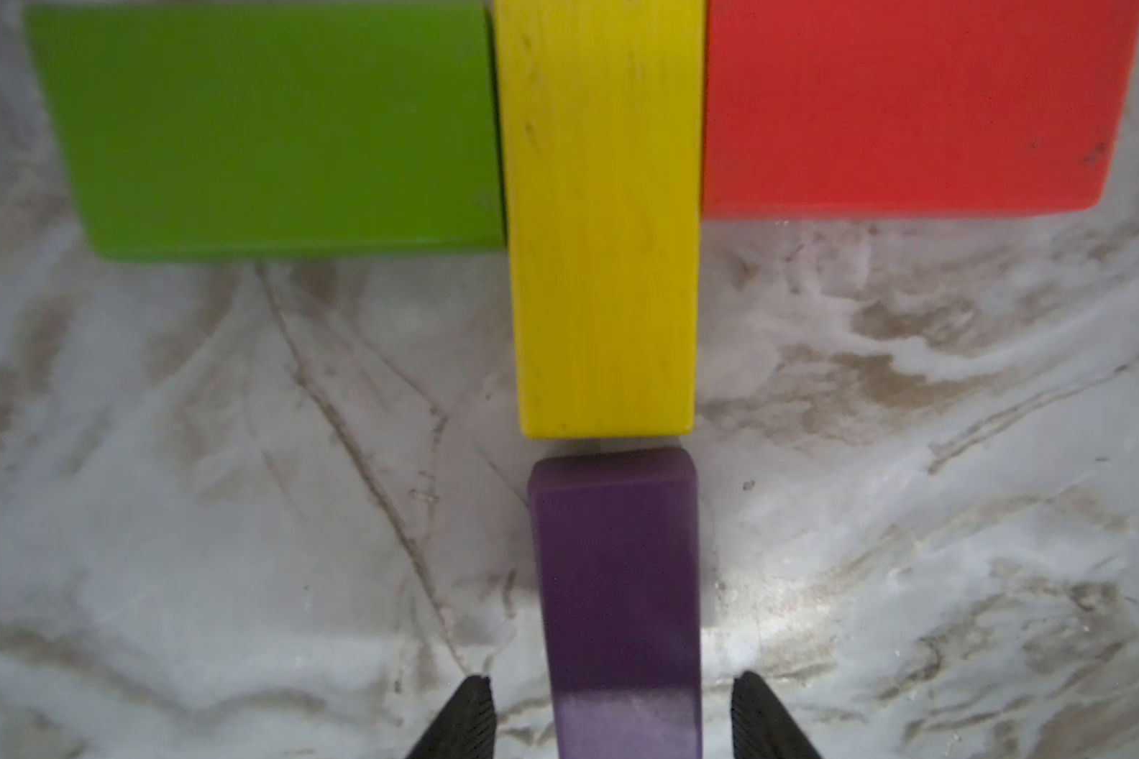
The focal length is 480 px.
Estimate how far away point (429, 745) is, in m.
0.076
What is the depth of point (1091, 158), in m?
0.070
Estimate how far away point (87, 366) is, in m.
0.088
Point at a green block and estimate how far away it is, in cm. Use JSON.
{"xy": [270, 129], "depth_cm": 6.7}
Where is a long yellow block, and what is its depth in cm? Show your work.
Location: (603, 200)
Edge pixels: (505, 207), (700, 207)
Apparent span = 700 - 505 = 195 px
Actual span ~ 2.8 cm
Distance from the camera = focal length * actual span / apparent span = 480 * 2.8 / 195 = 6.9 cm
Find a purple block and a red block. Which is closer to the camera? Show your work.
Purple block: pixel (618, 609), depth ~ 8.8 cm
Red block: pixel (903, 96), depth ~ 6.8 cm
Compare the depths: 6.8 < 8.8
Closer: red block
